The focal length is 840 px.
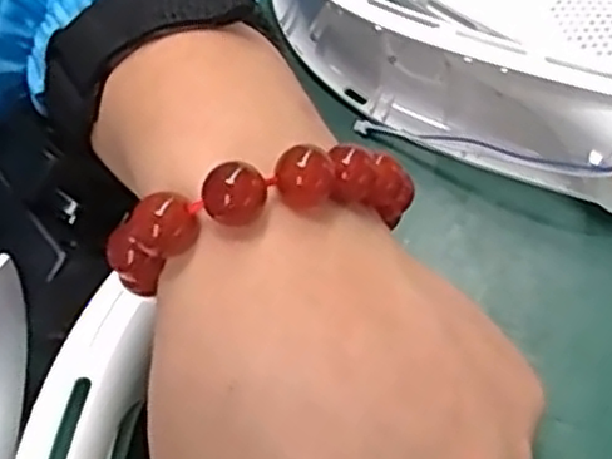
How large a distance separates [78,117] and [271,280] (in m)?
0.089

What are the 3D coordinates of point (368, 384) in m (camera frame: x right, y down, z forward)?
(0.013, 0.031, 0.178)

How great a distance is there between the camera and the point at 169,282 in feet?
0.634

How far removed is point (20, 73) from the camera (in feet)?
0.833

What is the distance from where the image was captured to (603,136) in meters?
0.245

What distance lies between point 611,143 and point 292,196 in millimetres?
111

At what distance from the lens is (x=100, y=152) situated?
0.241m

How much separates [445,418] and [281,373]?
36mm

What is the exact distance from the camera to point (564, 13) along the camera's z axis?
0.276 metres

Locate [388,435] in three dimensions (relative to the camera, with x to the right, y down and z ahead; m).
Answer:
(0.017, 0.041, 0.174)

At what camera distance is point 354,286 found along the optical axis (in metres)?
0.189

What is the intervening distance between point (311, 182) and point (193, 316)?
38mm

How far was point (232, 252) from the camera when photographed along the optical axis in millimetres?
187

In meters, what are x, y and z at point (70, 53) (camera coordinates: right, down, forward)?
(-0.064, -0.049, 0.231)

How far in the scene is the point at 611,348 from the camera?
0.850 feet

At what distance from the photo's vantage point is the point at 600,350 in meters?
0.260

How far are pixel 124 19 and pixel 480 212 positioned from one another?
13.4 centimetres
